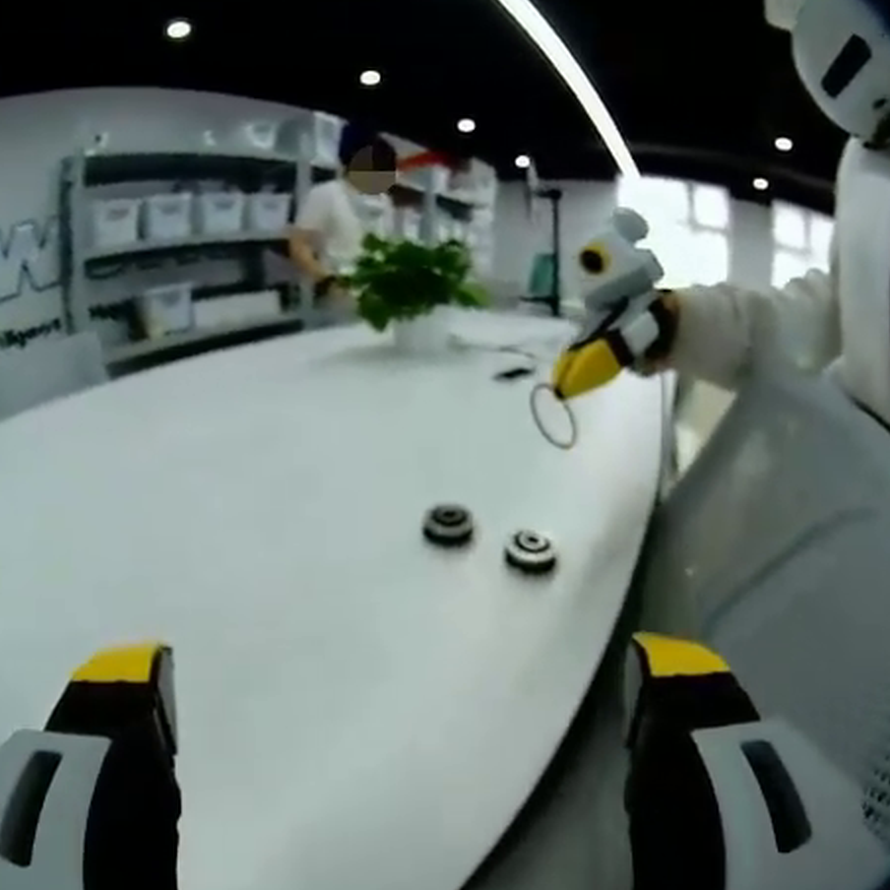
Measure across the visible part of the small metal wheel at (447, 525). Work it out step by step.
Actual size ≈ 4.0 cm
Opposite edges: (424, 525), (473, 525)
Size in pixels = 473 - 424 = 49 px
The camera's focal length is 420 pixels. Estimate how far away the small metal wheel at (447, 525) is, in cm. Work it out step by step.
Depth = focal length · actual size / size in pixels = 420 · 4.0 / 49 = 34.3 cm
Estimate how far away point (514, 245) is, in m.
4.723
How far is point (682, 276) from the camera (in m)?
3.744
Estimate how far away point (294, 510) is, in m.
0.381
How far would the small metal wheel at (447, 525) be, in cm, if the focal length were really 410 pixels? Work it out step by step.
Depth = focal length · actual size / size in pixels = 410 · 4.0 / 49 = 33.5 cm
